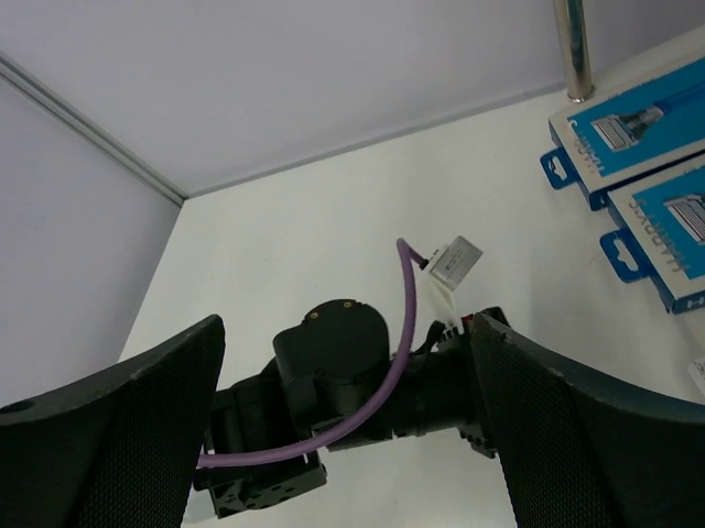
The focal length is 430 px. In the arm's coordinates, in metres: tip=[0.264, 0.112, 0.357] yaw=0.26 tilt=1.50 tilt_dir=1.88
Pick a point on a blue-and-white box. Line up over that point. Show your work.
Blue-and-white box: pixel (630, 132)
Spot straight below the gripper: (538, 474)
Gap right in the picture ~ 0.169 m
Gap up in the picture ~ 0.261 m
Picture right, in the arm's axes = (cos(yaw), sin(yaw)) = (cos(0.26), sin(0.26)) = (0.966, 0.257)
Picture up, in the arm's axes = (-sin(yaw), cos(yaw)) = (-0.257, 0.966)
Move = gap right * picture right + gap up * picture up = 0.169 * (0.966, 0.257) + 0.261 * (-0.257, 0.966) = (0.096, 0.296) m
New position = tip + move = (0.264, 0.112) + (0.096, 0.296) = (0.360, 0.408) m
Distance to move = sqrt(0.096**2 + 0.296**2) = 0.311 m
Lined up before moving (within 0.02 m)? 0.311 >= 0.02, so no
